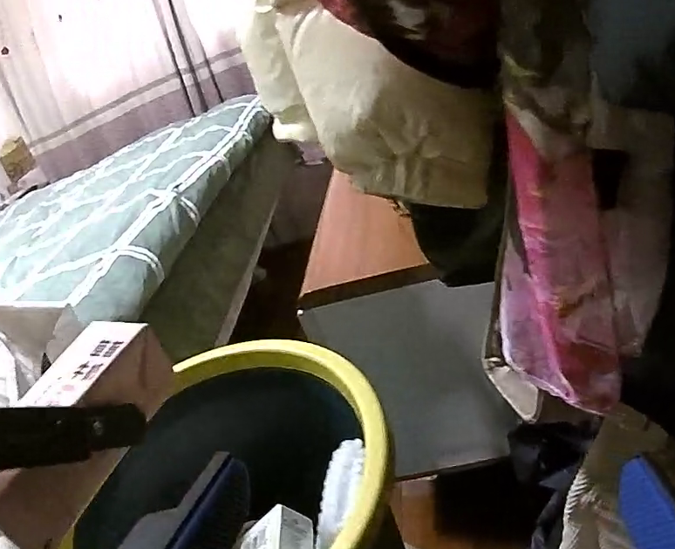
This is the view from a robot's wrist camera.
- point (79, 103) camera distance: 3.014 metres.
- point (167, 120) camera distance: 3.007 metres.
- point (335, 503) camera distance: 0.256 metres.
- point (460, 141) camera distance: 0.264 metres.
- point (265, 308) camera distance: 1.985 metres.
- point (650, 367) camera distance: 0.187 metres.
